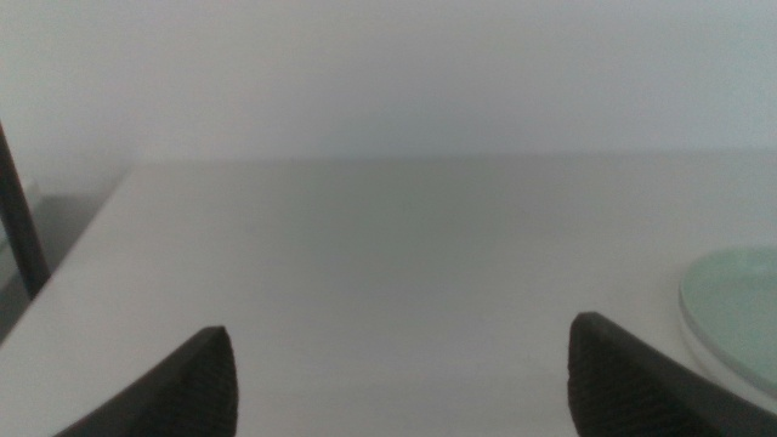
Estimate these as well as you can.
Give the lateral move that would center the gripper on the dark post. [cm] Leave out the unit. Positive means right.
-26.3
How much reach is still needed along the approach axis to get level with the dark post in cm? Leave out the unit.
26.4
